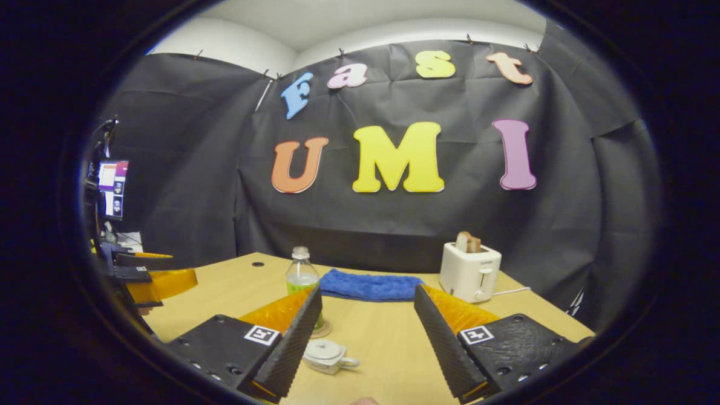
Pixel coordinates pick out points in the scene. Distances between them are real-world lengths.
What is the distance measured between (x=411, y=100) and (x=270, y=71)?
1260mm

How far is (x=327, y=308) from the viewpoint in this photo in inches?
16.75

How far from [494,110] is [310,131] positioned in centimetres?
85.0

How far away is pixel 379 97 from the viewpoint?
2.583ft

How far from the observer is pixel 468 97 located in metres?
0.616

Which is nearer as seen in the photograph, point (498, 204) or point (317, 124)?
point (498, 204)

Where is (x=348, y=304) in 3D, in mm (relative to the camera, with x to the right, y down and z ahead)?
(-33, 309, 457)

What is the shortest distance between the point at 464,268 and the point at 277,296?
0.507 m

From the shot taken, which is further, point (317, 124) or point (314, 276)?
point (317, 124)

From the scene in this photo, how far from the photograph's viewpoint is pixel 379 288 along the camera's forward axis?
520mm

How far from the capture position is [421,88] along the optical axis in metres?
0.717

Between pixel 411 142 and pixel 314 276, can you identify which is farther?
pixel 411 142

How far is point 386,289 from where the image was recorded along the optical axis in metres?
0.503

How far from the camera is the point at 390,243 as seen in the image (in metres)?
0.680

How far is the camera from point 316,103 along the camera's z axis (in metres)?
0.921

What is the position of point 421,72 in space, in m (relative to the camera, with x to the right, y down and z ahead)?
(0.291, -0.728, 0.724)

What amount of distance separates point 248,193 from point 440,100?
1074mm
